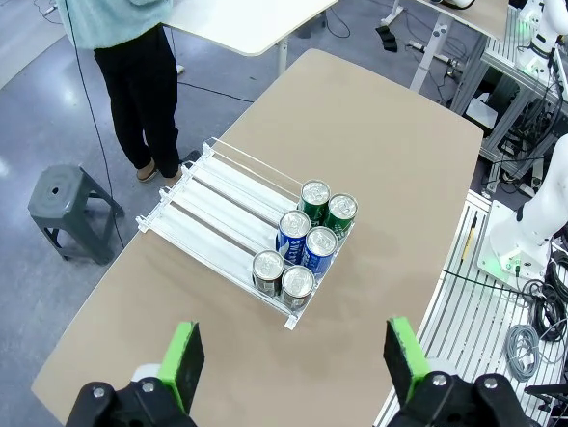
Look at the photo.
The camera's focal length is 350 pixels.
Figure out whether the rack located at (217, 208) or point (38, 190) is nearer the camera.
Looks like the rack located at (217, 208).
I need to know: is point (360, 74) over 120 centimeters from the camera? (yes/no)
no
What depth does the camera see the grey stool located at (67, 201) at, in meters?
Around 1.240 meters.
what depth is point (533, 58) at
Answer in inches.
50.1 inches, roughly.
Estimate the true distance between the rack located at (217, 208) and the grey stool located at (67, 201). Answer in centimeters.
91.6 centimeters or so.
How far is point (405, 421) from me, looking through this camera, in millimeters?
The camera is 84 millimeters from point (405, 421).
